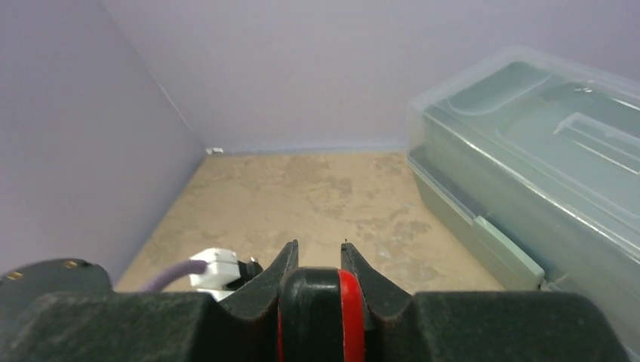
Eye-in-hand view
Estimate the distance between the camera and the spot at pixel (13, 161).
Roughly 53.5 cm from the viewpoint.
How much distance separates the camera from the spot at pixel (341, 133)?
I'd say 74.0 cm.
Is the spot at pixel (218, 176) nearer than 40 cm to the camera or not?
No.
